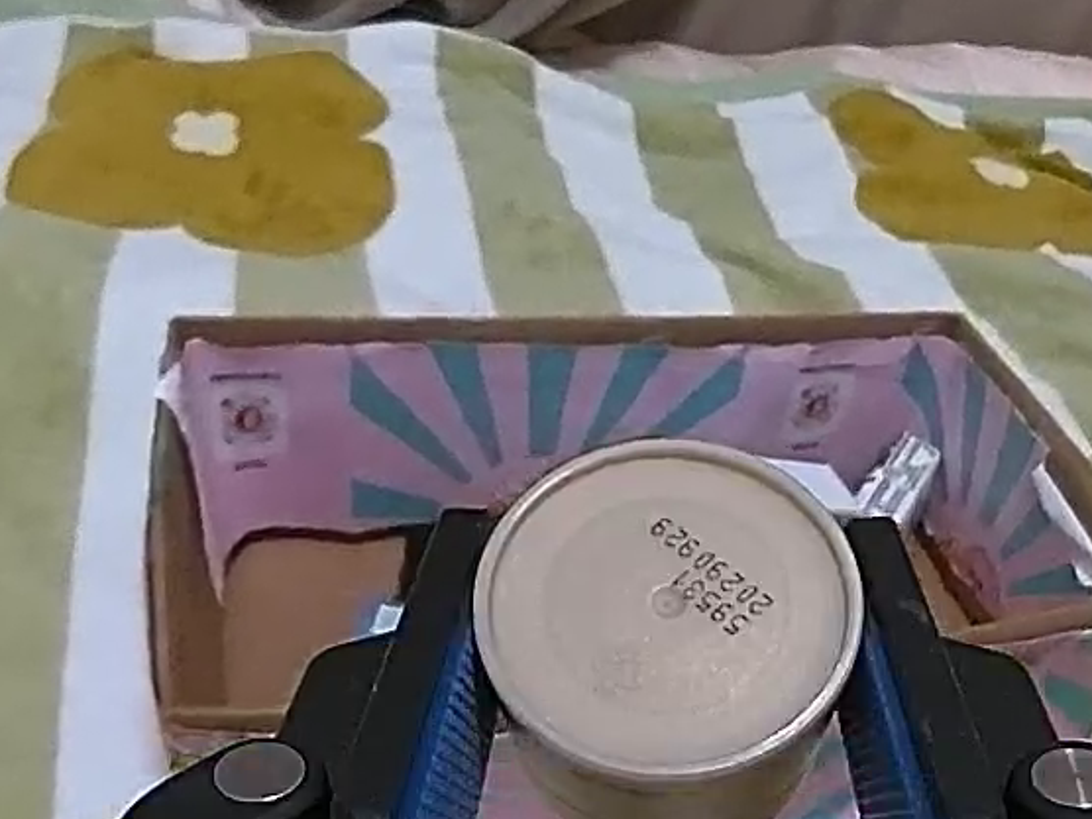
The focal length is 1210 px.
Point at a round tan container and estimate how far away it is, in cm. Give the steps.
Location: (662, 598)
Edge pixels: (483, 557), (824, 719)
Size in the image = √((824 − 483)² + (719 − 557)²) = 378 px
Real size ≈ 3.2 cm
Depth = focal length × real size / size in the image = 1210 × 3.2 / 378 = 10.2 cm
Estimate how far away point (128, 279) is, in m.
0.564
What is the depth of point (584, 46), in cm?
107.7
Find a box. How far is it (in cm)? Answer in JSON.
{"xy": [301, 436], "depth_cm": 42.6}
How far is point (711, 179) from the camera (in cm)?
83.7
